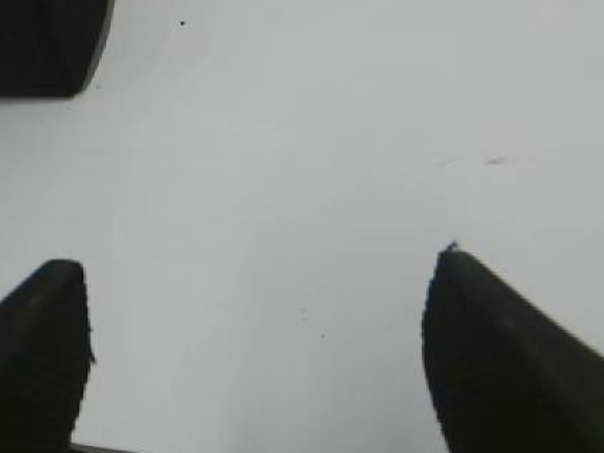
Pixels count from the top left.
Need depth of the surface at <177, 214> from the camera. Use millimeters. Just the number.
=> 372
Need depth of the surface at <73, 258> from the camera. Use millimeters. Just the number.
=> 358
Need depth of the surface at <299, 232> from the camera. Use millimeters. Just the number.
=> 369
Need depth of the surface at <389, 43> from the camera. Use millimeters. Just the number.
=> 433
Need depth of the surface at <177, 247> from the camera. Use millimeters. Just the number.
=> 363
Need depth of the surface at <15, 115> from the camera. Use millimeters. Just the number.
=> 399
